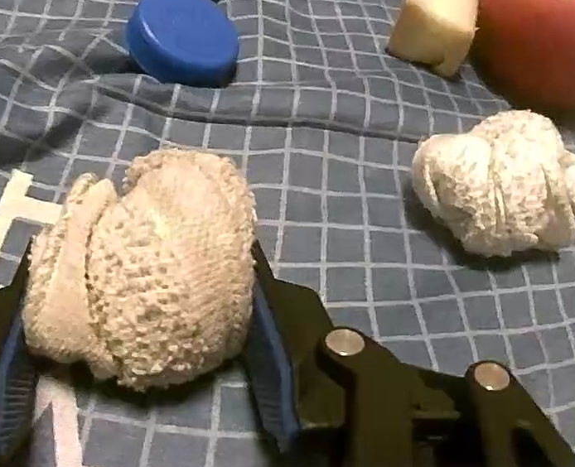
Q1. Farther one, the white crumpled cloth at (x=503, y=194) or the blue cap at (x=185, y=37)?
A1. blue cap

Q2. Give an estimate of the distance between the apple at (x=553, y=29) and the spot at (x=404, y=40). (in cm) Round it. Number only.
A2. 6

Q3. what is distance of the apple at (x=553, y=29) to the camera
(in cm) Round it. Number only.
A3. 17

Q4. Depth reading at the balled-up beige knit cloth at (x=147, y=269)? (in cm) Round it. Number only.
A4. 8

